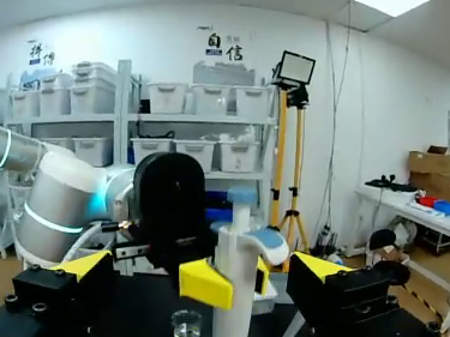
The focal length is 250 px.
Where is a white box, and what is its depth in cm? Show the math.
Position in the image: (239, 155)
Edges: (221, 157), (257, 157)
Apparent size = 257 - 221 = 36 px
Physical size ~ 26.4 cm
Depth = focal length * physical size / apparent size = 250 * 26.4 / 36 = 183.3 cm
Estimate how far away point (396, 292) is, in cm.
154.2
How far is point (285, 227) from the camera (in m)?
2.317
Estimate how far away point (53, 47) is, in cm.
220.6
